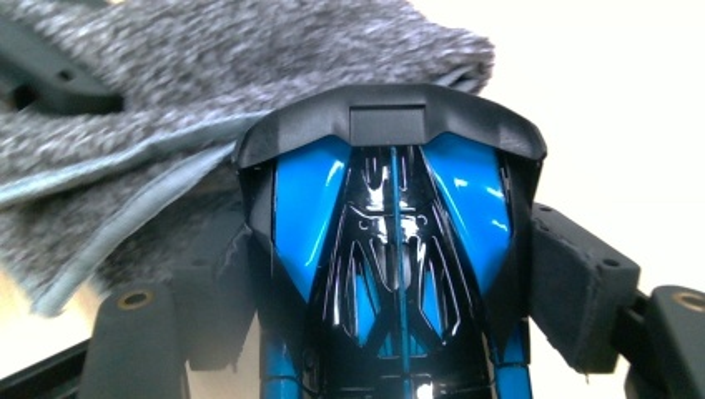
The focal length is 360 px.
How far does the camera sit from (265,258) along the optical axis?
0.076 m

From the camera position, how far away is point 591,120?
0.199 metres

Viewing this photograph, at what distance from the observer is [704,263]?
0.157 m

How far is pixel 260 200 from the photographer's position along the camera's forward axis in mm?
77

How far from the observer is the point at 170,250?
10.0 cm

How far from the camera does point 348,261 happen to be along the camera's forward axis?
7.5 cm

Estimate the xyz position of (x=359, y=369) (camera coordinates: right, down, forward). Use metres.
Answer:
(0.002, 0.035, 0.075)

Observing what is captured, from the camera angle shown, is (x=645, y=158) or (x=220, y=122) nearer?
(x=220, y=122)

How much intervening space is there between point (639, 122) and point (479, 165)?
0.184 metres

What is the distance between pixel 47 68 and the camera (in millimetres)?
77

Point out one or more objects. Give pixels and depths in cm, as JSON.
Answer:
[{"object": "cloth", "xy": [207, 67], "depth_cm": 9.2}]

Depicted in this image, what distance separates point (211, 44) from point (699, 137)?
24.3cm

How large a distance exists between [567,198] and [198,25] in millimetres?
172

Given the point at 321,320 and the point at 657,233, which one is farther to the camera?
the point at 657,233

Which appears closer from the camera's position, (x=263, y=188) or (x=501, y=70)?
(x=263, y=188)

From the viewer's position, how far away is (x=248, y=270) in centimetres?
7.8

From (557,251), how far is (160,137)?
0.090m

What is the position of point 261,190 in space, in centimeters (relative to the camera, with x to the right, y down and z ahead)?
(-1.9, -0.2, 7.7)
